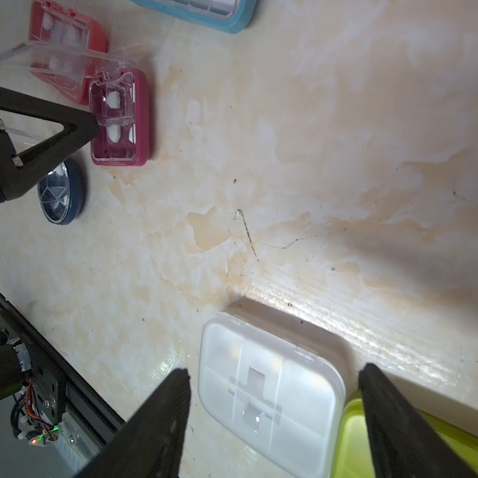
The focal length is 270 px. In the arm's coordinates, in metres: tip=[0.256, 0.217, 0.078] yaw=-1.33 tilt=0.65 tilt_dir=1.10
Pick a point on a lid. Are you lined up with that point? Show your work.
Lid: pixel (271, 390)
Spot straight below the gripper: (338, 320)
Gap right in the picture ≈ -0.035 m
Gap up in the picture ≈ -0.040 m
Picture right, in the arm's axes = (cos(yaw), sin(yaw)) = (cos(-1.33), sin(-1.33)) = (0.238, -0.971)
Picture up, in the arm's axes = (-sin(yaw), cos(yaw)) = (0.971, 0.238)
Move = gap right * picture right + gap up * picture up = -0.035 * (0.238, -0.971) + (-0.040) * (0.971, 0.238) = (-0.047, 0.024) m
Target = tip + move = (0.256, 0.217) + (-0.047, 0.024) = (0.209, 0.241) m
Distance to move = sqrt((-0.047)^2 + 0.024^2) = 0.053 m
Lined up (within 0.02 m)? 0.053 >= 0.02, so no
